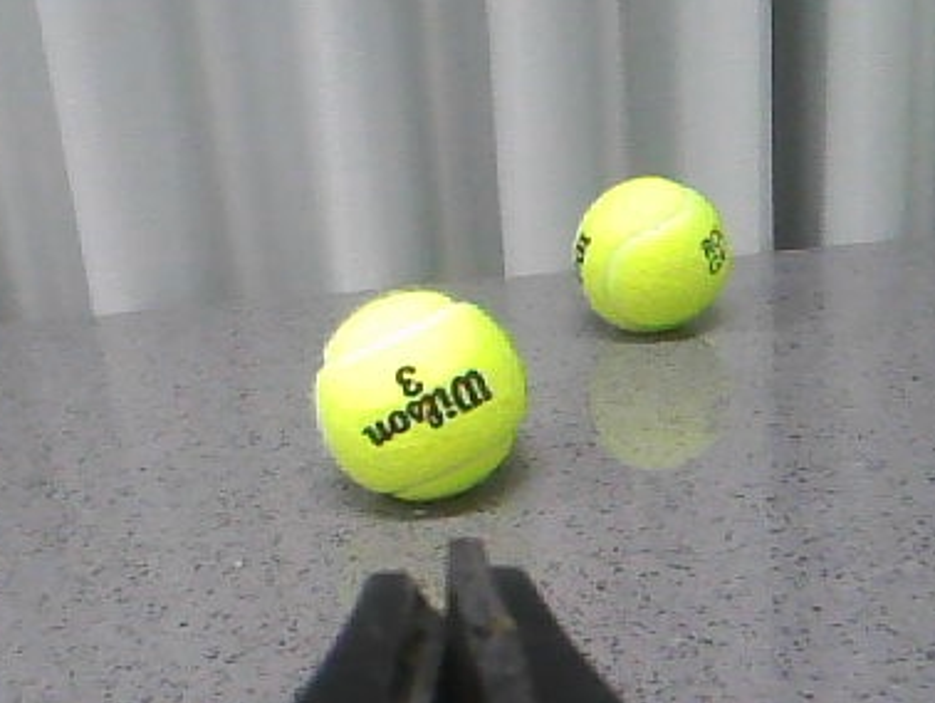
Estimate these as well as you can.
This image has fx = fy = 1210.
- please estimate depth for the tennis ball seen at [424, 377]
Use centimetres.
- 36.7 centimetres
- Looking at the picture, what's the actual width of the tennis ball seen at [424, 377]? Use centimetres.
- 6.5 centimetres
